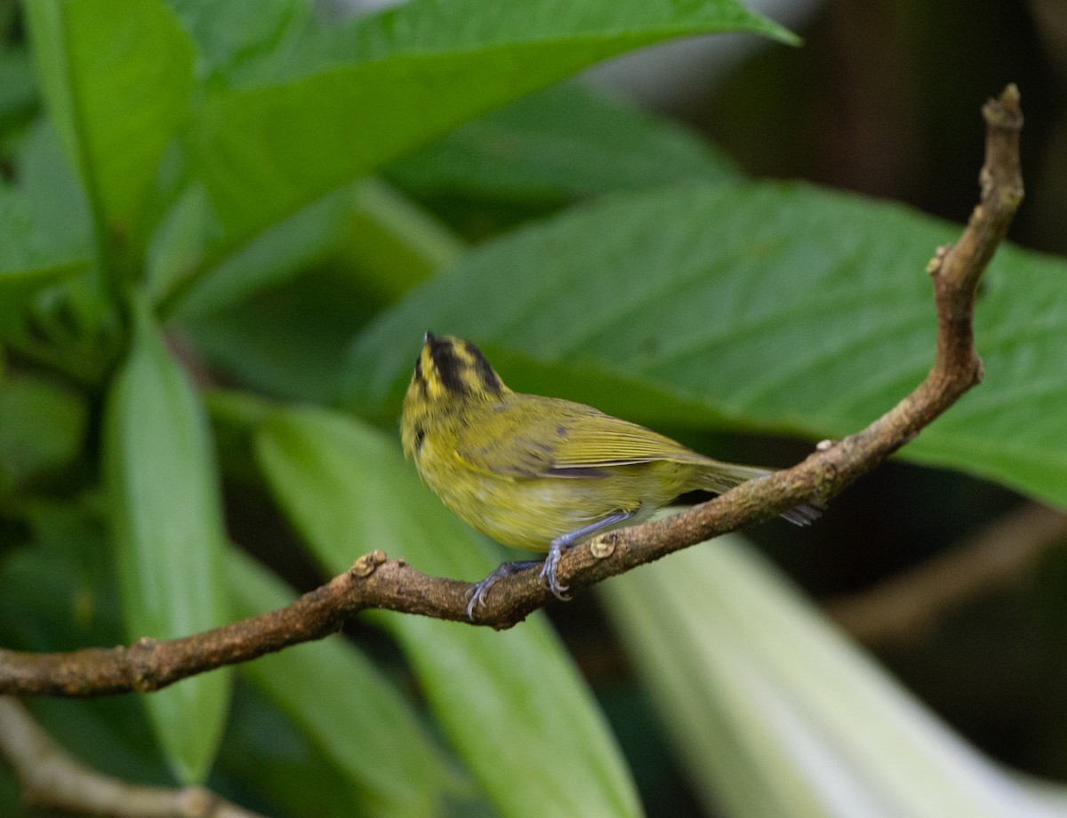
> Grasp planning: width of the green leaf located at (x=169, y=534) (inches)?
Approximately 1.0 in.
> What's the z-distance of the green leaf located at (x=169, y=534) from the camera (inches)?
17.4 in from the camera.
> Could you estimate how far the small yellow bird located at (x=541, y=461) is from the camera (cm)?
Estimated at 37.8 cm.
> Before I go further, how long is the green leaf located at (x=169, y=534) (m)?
I'd say 0.117 m.
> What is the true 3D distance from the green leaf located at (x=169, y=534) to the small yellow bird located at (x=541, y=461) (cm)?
Somewhere around 11.3 cm.
